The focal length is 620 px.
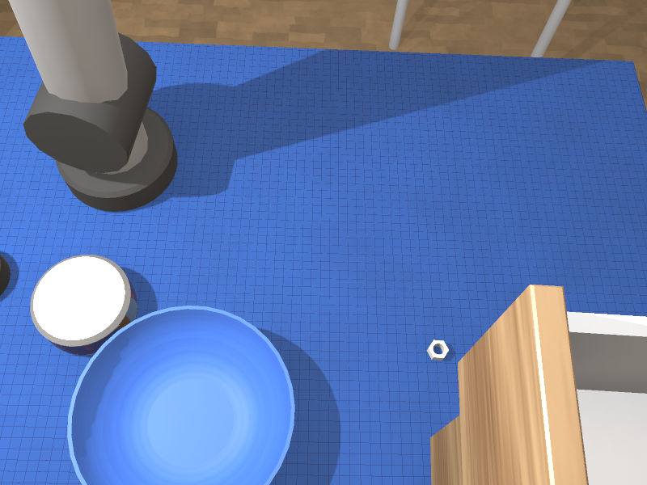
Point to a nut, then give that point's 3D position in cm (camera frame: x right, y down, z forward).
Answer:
(441,345), at (10.7, 9.3, 56.6)

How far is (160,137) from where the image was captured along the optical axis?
615 mm

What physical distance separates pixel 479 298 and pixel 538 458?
39.9 centimetres

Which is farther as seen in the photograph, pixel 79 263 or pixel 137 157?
pixel 137 157

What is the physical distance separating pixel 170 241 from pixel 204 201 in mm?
53

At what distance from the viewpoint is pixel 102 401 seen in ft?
1.678

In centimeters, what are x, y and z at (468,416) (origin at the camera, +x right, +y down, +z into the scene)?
(6.7, 8.1, 28.9)

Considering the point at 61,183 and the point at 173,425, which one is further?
the point at 61,183

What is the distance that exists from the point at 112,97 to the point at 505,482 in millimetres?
421

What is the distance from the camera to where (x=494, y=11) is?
1.899m

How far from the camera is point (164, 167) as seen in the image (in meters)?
0.603

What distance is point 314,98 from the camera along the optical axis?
0.688 meters

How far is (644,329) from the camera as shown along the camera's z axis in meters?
0.236

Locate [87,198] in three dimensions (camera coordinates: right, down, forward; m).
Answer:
(-0.225, -0.042, 0.595)

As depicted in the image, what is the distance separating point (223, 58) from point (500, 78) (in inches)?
12.42

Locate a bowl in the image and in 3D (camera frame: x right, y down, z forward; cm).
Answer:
(182, 403), at (-12.1, 13.8, 53.4)

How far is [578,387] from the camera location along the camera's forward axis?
0.309 meters

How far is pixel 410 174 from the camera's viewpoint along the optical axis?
651 millimetres

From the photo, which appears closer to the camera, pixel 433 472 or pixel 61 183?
pixel 433 472

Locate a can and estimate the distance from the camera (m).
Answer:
(82, 303), 0.537 m
